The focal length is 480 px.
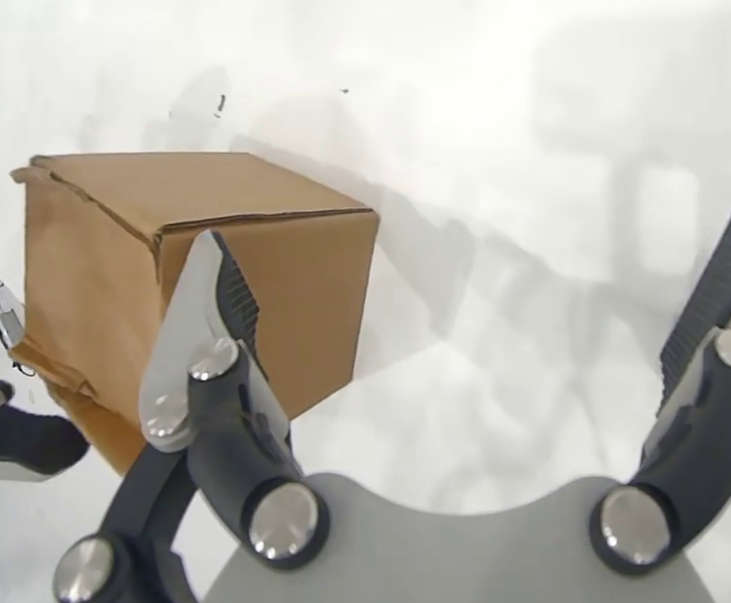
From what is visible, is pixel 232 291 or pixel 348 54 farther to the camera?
pixel 348 54

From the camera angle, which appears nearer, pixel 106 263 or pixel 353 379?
pixel 106 263

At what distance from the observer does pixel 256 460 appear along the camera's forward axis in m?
0.076

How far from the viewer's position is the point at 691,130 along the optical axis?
10.5 centimetres

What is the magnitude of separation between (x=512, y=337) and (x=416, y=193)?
0.059 meters

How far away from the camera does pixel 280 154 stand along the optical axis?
20.2cm

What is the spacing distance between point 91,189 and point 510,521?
129 mm

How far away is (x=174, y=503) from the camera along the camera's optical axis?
8.9cm

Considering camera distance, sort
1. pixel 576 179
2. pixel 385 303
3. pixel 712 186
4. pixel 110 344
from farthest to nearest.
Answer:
pixel 385 303, pixel 110 344, pixel 576 179, pixel 712 186

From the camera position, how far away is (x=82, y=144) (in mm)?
314

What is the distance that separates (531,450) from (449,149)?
0.339ft

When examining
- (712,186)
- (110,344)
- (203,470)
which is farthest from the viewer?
(110,344)

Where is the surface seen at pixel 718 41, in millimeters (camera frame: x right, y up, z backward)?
(88, 63, -95)

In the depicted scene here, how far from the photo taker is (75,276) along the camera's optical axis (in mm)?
152

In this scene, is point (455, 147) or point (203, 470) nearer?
point (203, 470)

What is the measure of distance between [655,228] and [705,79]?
41mm

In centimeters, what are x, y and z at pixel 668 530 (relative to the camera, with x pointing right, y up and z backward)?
(3.6, -2.7, -5.5)

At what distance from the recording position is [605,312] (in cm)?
13.2

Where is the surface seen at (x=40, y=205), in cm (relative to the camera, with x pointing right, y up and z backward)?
(-9.6, 2.8, -15.4)

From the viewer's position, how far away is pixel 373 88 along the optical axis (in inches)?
6.47

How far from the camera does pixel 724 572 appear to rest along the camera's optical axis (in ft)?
0.431

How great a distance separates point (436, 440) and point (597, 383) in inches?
2.65

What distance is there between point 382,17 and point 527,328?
11.9 centimetres
